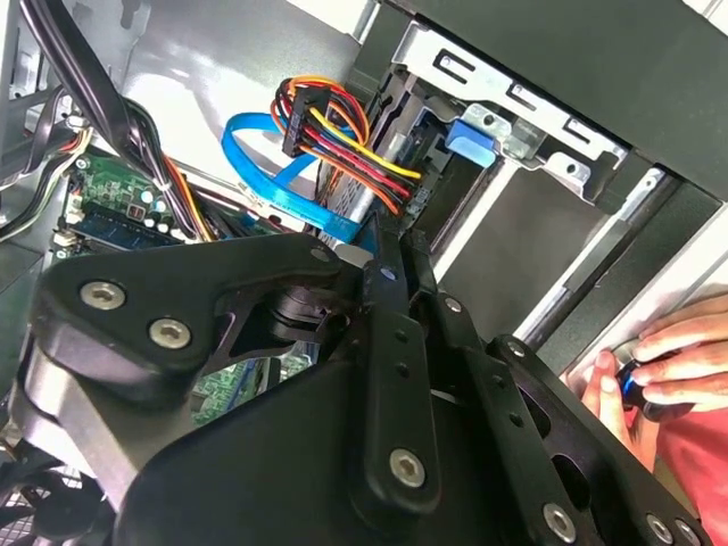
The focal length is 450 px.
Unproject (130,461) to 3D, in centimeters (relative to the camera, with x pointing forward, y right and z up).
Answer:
(6.3, -3.3, -2.7)

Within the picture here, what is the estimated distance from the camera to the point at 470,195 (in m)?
0.17

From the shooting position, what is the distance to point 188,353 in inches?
2.79

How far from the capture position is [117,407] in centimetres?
6.8

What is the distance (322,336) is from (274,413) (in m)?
0.05

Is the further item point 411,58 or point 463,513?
point 411,58

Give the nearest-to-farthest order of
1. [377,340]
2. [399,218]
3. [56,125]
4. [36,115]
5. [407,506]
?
[407,506]
[377,340]
[399,218]
[36,115]
[56,125]

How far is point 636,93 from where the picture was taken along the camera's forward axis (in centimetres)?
13.1

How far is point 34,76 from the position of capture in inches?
9.37

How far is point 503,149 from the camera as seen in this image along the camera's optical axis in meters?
0.15

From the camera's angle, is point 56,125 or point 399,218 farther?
point 56,125

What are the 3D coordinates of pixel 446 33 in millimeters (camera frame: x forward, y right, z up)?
(123, 23, 65)

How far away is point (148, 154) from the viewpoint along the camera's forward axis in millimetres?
226

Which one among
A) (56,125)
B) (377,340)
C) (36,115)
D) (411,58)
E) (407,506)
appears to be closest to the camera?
(407,506)

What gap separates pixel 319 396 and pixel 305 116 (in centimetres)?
10.5

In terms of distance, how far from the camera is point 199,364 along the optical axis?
0.07m

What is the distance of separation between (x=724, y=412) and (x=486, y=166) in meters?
0.57

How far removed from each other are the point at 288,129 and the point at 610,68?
10.2cm

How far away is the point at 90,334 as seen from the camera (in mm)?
66

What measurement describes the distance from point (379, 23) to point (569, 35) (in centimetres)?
5.2

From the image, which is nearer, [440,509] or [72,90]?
[440,509]

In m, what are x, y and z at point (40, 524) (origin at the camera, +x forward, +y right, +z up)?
(0.307, -0.221, -0.176)

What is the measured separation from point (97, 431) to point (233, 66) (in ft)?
0.86
